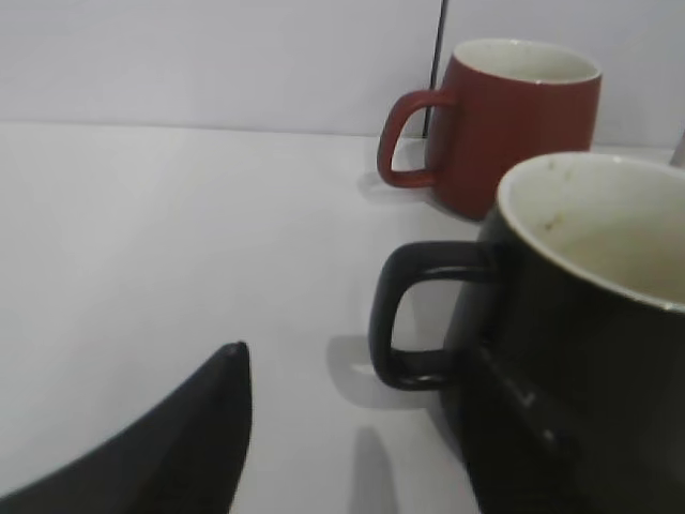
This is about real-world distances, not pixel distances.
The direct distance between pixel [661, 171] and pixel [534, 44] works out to 16 centimetres.
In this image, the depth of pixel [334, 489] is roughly 16 centimetres.
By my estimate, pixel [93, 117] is 38 centimetres from the camera.
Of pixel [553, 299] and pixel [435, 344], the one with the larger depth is pixel [435, 344].
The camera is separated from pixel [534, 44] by 31 centimetres.
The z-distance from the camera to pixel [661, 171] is 18 centimetres.
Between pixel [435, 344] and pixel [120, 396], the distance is 12 centimetres.
